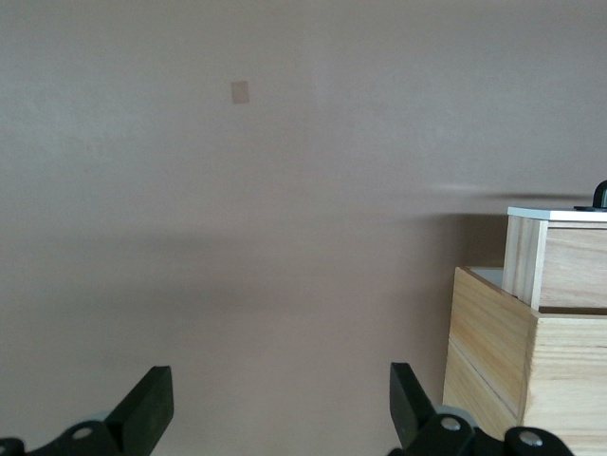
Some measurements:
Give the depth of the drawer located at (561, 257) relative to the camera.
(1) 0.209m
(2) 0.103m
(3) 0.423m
3
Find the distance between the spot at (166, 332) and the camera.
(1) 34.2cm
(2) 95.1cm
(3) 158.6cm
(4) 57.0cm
4
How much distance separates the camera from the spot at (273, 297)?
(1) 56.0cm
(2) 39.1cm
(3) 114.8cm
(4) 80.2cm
1
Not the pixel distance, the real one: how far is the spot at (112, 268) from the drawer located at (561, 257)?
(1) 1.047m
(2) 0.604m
2
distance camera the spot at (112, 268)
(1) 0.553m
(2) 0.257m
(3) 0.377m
1
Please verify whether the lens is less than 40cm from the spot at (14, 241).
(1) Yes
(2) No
2
